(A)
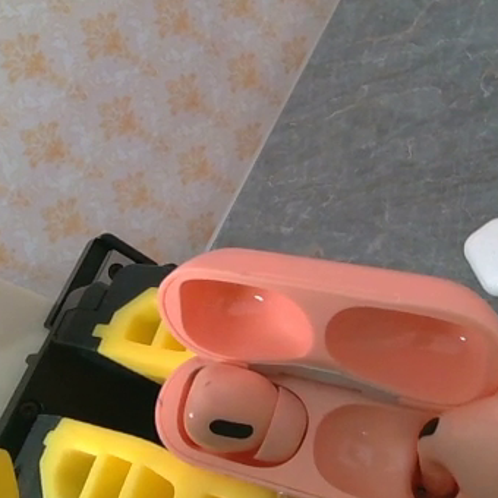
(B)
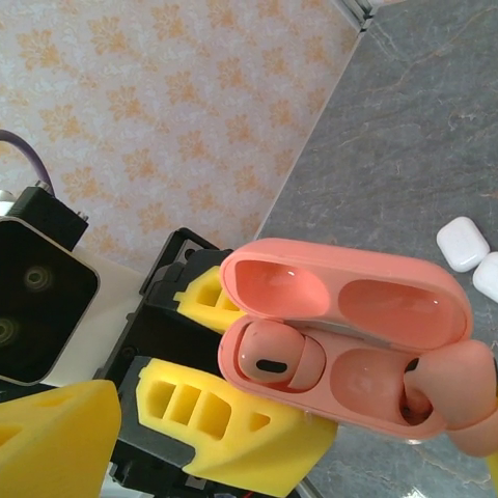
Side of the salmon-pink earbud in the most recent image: right.
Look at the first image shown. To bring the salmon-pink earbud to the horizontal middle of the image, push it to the left.
